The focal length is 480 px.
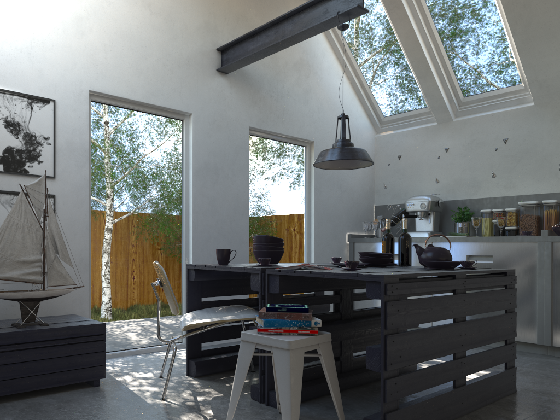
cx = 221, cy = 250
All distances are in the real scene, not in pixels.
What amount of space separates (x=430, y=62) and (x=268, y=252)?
127 inches

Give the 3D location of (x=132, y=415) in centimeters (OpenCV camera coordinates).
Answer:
(-49, 89, 257)

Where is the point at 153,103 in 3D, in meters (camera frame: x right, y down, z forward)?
(-0.56, -1.26, 4.08)

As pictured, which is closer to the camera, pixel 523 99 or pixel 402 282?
pixel 402 282

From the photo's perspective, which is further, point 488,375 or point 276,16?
point 276,16

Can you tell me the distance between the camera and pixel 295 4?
517 cm

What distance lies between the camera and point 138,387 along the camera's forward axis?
3.09 meters

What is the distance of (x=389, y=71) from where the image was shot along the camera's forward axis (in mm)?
5510

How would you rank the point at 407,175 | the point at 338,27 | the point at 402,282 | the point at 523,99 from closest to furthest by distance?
the point at 402,282, the point at 338,27, the point at 523,99, the point at 407,175

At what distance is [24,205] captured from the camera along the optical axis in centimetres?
298

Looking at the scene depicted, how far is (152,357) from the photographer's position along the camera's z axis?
3.93m

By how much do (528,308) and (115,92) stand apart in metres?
4.02

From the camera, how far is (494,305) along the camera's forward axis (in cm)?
289

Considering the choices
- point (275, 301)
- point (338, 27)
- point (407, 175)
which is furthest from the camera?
point (407, 175)

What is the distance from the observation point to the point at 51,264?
3087 mm

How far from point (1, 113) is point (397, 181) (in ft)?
14.7

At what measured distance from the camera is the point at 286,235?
17.1 feet

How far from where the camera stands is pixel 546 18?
4.11m

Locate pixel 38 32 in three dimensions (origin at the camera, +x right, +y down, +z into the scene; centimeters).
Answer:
(-131, -159, 348)

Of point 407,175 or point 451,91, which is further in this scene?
point 407,175

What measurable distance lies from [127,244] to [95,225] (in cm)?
32

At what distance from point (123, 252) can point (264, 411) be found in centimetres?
192

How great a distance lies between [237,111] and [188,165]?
2.62ft
